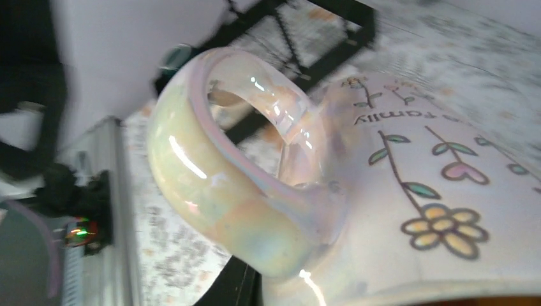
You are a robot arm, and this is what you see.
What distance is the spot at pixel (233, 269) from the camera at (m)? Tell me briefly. Somewhere near 0.071m.
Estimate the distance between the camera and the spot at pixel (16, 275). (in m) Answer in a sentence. The camera is 0.588m from the spot at pixel (16, 275).
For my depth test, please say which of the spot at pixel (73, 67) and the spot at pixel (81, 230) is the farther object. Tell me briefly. The spot at pixel (73, 67), by depth.
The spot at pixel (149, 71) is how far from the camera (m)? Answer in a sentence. I'd say 0.736m.
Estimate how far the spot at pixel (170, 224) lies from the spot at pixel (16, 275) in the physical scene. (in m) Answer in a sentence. I get 0.406m.
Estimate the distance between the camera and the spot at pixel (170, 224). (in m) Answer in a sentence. It's 0.490m away.
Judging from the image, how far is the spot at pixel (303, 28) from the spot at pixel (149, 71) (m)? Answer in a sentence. That's roughly 0.425m.
